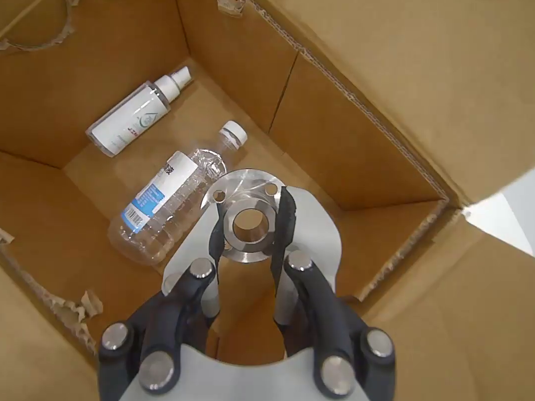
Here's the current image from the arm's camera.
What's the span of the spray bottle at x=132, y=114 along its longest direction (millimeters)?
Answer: 139 mm
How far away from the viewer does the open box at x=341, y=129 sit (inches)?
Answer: 7.0 in
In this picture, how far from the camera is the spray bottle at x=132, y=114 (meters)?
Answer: 0.265 m
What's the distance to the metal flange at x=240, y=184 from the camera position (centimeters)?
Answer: 12.5 cm
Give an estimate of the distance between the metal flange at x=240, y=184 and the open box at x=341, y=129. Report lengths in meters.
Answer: 0.101 m
